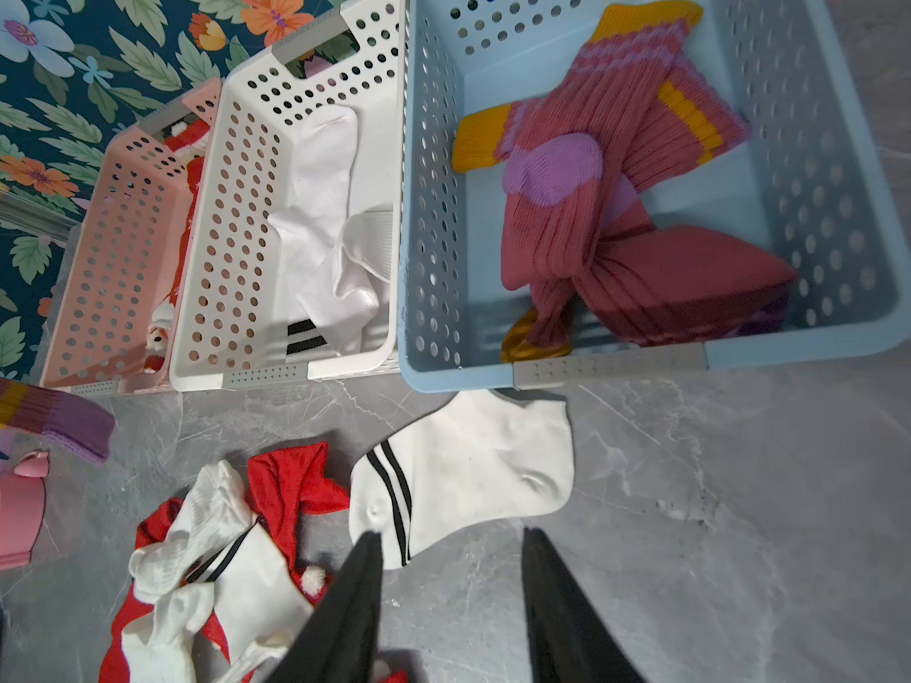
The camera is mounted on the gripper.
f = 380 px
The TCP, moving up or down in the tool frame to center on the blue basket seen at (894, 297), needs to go 3.7 cm up.
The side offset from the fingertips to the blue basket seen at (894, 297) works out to 16.1 cm to the right.
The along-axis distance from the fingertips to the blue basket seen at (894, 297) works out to 6.6 cm.
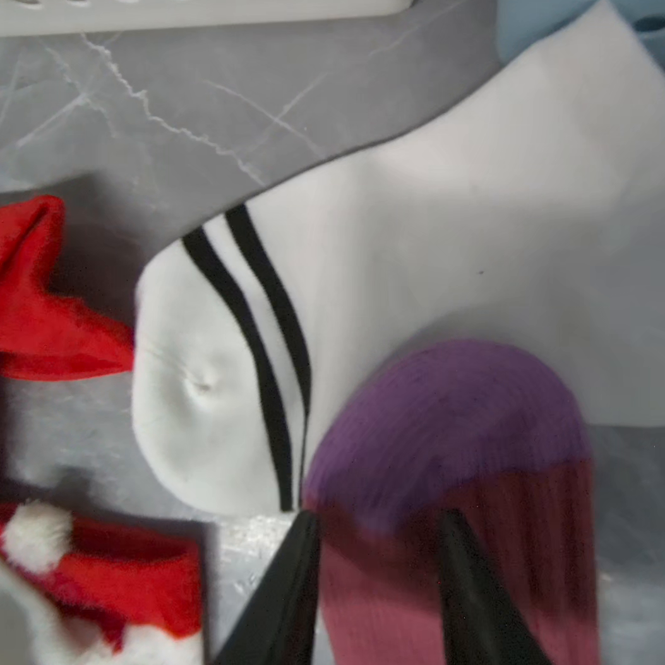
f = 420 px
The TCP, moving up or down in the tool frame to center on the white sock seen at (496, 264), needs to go 4.4 cm up.
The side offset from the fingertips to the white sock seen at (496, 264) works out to 3.3 cm to the right.
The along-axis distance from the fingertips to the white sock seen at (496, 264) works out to 4.1 cm.
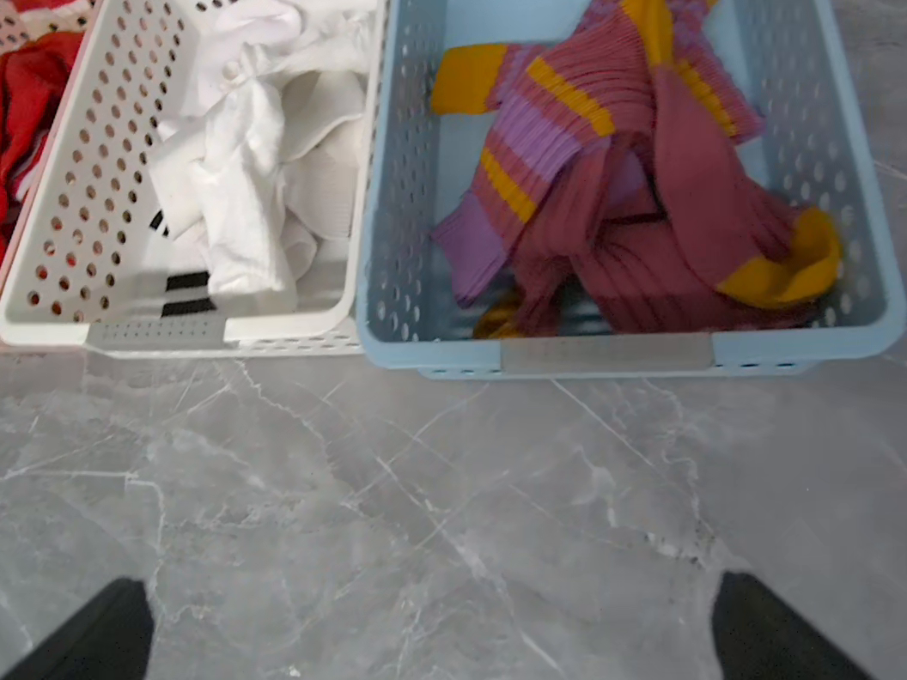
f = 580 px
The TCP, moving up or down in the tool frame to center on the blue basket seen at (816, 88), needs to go 4.2 cm up.
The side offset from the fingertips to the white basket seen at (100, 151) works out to 21.6 cm to the left.
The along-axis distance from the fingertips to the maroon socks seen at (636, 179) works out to 24.6 cm.
